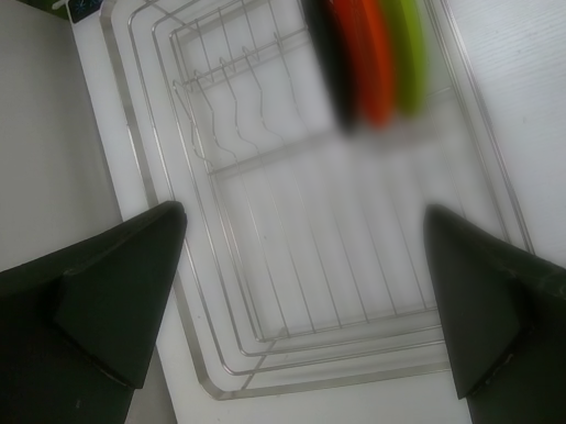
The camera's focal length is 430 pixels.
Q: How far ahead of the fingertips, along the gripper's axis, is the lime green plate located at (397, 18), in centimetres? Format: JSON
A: {"estimate_cm": 18.7}
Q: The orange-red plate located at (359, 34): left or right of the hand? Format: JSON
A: {"estimate": "right"}
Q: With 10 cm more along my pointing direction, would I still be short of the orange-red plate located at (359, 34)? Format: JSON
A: {"estimate": true}
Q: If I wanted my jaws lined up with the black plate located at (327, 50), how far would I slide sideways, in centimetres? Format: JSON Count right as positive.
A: {"right_cm": 1.2}
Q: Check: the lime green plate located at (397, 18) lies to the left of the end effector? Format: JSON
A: {"estimate": false}
